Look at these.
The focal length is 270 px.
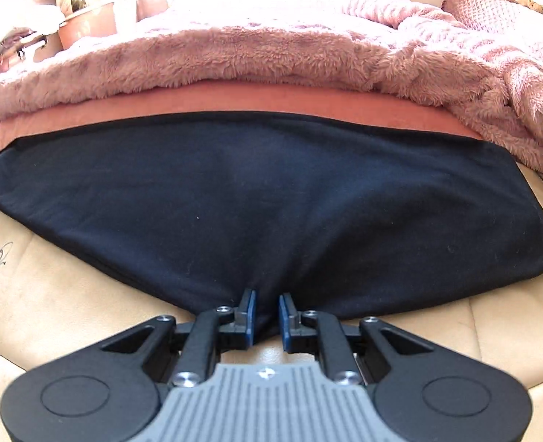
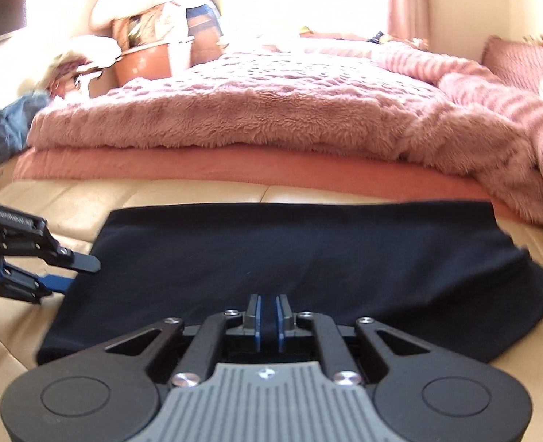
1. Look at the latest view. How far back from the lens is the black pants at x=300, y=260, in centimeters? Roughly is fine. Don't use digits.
twenty-one centimetres
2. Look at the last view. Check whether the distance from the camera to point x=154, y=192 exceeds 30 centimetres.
yes
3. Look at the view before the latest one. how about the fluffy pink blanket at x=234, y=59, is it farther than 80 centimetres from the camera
no
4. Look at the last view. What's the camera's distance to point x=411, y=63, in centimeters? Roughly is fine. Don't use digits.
one hundred twelve centimetres
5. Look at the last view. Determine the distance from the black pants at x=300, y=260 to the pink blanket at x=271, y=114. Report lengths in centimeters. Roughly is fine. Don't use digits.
twenty-eight centimetres
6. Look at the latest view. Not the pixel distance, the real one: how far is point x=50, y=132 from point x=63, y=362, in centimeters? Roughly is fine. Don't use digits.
seventy-seven centimetres
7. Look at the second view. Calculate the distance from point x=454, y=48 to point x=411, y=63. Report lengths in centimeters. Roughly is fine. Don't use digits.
ninety-one centimetres
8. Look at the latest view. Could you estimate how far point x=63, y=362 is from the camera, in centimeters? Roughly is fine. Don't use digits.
five centimetres
